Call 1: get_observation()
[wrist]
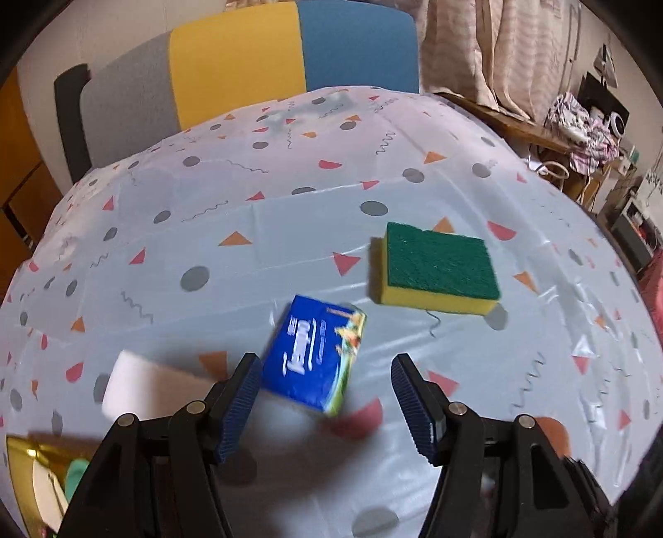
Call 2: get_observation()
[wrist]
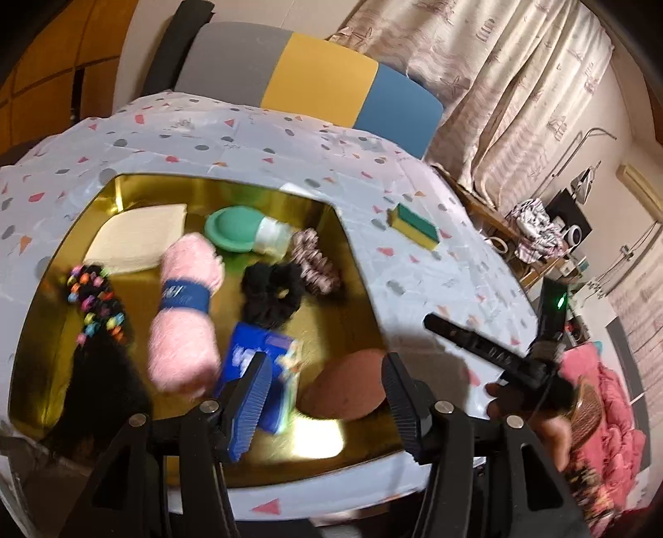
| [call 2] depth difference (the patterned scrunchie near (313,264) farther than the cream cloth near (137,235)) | 8.2 cm |
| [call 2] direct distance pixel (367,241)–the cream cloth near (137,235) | 31.7 cm |
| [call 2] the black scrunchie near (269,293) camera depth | 21.2 cm |
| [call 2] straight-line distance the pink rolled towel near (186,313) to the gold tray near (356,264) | 15.8 cm |
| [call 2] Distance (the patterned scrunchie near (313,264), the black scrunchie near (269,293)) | 7.9 cm |
